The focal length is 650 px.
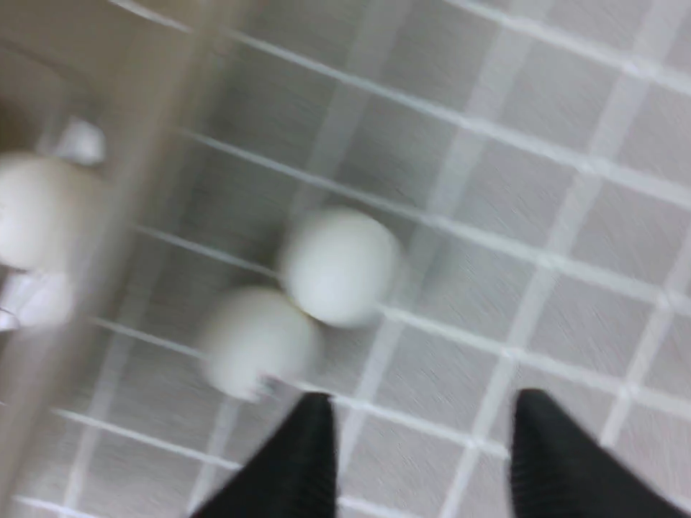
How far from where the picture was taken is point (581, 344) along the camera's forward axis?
24.5 centimetres

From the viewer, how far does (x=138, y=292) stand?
0.844 feet

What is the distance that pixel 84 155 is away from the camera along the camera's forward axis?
0.825ft

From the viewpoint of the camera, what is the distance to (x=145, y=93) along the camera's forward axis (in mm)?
248

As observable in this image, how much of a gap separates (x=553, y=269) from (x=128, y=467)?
18.4 cm

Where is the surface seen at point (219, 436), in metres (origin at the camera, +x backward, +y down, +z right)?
(-0.261, 0.070, -0.049)

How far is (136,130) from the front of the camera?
9.79 inches

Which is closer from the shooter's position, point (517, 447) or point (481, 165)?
point (517, 447)

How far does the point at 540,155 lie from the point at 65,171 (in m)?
0.169

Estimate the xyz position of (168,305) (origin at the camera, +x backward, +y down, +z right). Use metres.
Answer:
(-0.257, 0.018, -0.068)

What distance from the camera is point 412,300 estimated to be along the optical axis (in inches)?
9.79

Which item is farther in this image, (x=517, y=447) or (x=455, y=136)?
(x=455, y=136)

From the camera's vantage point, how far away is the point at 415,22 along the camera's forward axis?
9.42 inches

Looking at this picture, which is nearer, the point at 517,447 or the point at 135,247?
the point at 517,447

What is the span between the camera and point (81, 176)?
240 mm

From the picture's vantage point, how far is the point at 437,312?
248 millimetres

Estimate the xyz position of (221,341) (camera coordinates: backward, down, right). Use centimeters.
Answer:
(-22.2, 2.8, -4.1)

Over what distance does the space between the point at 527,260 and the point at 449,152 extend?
0.051 meters

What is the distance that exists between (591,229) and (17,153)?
0.215 metres

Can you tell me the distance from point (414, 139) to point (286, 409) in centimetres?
11.5
